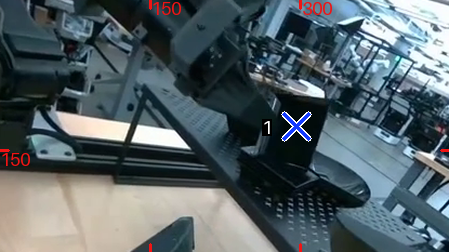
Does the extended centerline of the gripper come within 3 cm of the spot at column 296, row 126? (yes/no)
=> no
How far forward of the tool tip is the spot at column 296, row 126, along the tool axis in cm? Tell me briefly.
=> 21.3 cm in the pointing direction.
